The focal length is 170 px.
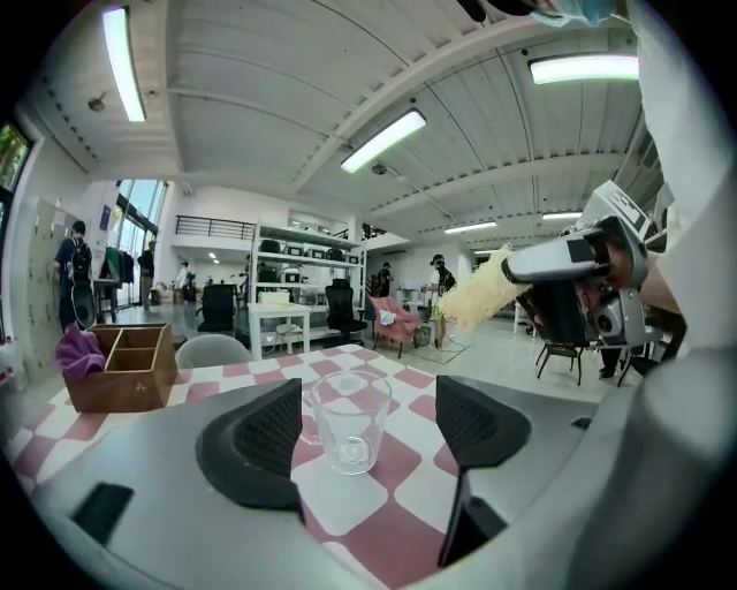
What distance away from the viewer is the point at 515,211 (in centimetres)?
299.6

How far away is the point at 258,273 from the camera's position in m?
2.186

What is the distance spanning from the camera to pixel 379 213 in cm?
383.7

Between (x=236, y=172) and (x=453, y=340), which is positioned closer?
(x=236, y=172)

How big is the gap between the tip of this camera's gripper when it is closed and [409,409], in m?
0.220

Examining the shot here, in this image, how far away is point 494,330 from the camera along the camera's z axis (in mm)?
4279

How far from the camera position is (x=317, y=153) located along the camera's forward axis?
197.2 cm

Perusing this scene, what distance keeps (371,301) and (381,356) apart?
2.258 metres

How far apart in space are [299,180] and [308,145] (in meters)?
0.748

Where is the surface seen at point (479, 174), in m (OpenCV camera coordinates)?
(1.731, -1.898, 2.147)

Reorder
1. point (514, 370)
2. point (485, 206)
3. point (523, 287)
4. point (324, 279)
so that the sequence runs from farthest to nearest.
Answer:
point (324, 279), point (485, 206), point (514, 370), point (523, 287)

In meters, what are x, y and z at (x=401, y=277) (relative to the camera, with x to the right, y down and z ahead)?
(1.096, -0.612, 5.954)

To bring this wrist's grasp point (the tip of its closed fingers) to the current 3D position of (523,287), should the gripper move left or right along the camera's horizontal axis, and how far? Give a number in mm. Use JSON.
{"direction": "right", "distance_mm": 123}

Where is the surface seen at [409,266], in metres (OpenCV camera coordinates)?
(1.363, -0.964, 5.848)

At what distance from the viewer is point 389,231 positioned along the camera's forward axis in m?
4.526

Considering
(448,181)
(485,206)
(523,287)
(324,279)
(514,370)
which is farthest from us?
(324,279)

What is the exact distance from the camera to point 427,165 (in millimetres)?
2222

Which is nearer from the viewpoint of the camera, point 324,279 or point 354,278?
point 354,278

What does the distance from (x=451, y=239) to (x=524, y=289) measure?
19.625 ft

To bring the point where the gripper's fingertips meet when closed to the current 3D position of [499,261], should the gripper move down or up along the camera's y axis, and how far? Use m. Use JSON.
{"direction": "up", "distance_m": 0.082}

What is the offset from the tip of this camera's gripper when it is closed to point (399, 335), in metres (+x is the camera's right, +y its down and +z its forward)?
(0.424, 0.557, 2.399)

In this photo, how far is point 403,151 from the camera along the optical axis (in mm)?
1986

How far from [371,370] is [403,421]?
180mm

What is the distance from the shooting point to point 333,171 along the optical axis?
8.122 ft

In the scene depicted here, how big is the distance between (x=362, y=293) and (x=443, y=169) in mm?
2736

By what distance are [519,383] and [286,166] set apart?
458.4 cm

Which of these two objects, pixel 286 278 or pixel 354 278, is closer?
pixel 286 278
